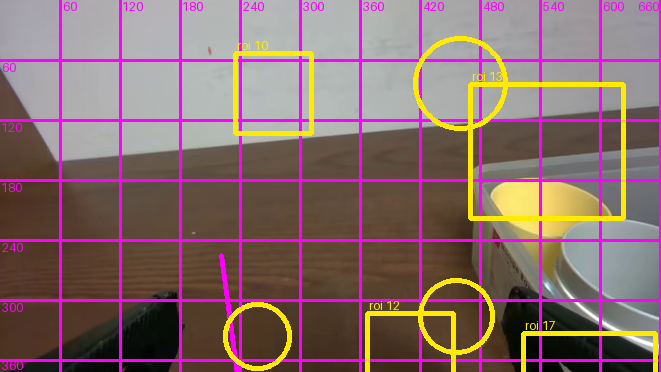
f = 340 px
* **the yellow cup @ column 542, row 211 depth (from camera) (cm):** 28
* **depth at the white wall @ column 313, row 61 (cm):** 54
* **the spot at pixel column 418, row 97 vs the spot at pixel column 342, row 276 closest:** spot at pixel column 342, row 276
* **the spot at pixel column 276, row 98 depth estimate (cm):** 58
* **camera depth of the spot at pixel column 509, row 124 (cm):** 57
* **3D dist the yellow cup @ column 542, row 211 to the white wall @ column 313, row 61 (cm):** 40
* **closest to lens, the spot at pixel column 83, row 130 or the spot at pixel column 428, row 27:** spot at pixel column 428, row 27
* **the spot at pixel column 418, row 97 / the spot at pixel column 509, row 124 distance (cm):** 16
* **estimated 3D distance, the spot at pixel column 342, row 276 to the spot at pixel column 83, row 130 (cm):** 59
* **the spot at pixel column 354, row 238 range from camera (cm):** 37
